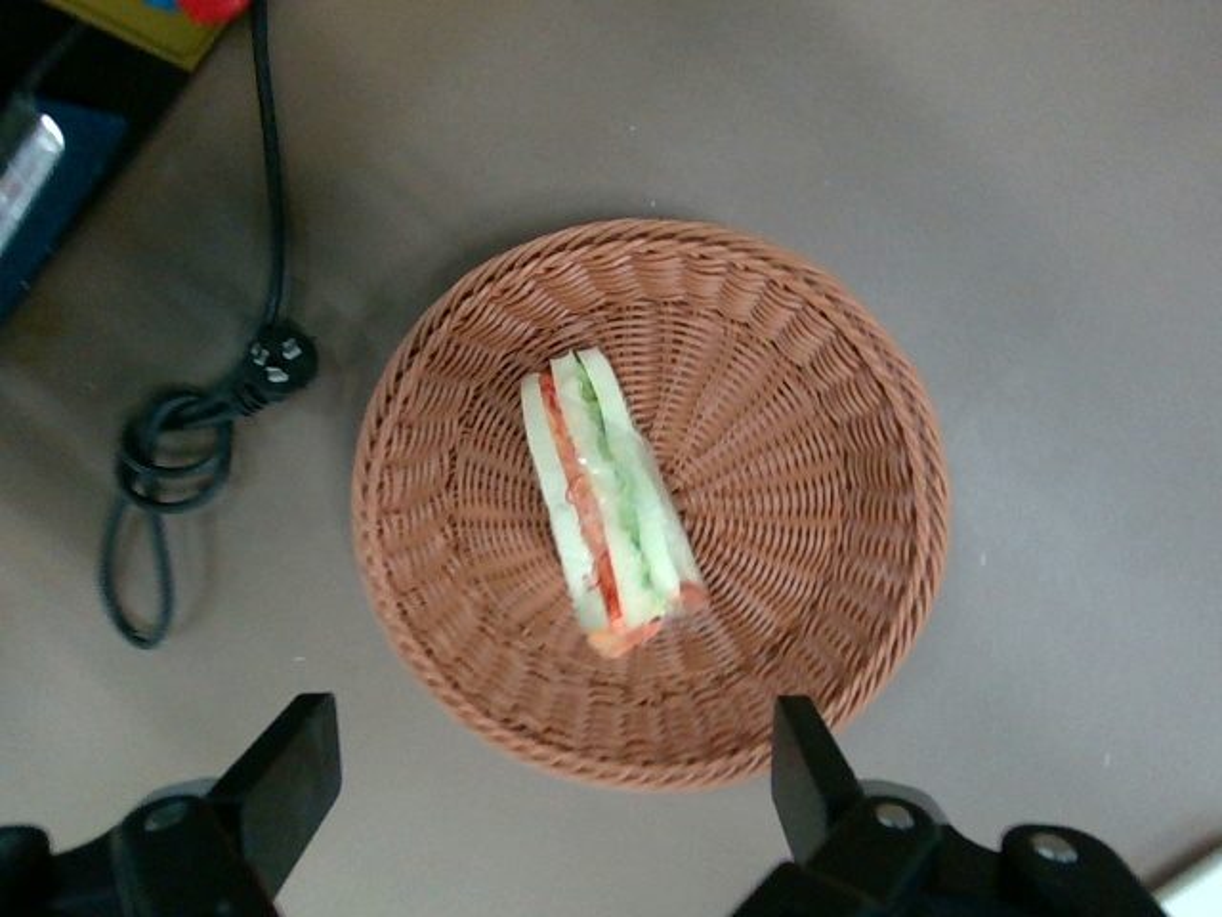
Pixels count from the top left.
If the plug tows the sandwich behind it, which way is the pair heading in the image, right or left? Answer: left
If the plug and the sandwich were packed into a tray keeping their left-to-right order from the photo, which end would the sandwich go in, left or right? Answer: right
